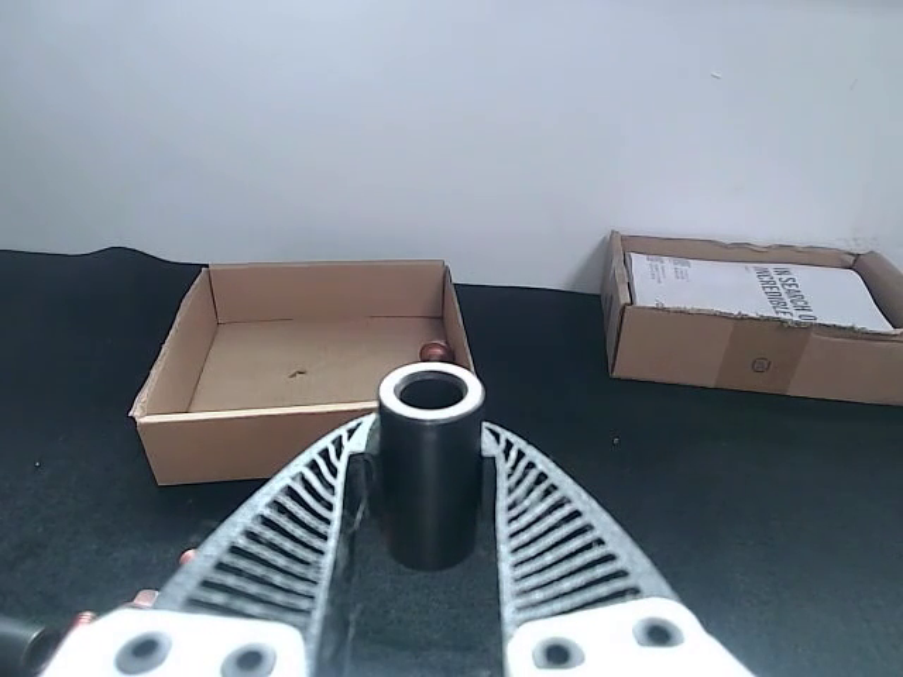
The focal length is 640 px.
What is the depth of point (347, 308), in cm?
42.6
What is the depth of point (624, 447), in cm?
33.3
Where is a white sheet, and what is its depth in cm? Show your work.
Location: (762, 291)
Endpoints: (630, 275), (874, 302)
Apparent size = √((874 − 630)² + (302 − 275)²) = 245 px
Physical size ≈ 15.1 cm
Distance = focal length × physical size ÷ apparent size = 640 × 15.1 ÷ 245 = 39.4 cm
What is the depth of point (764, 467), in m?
0.320
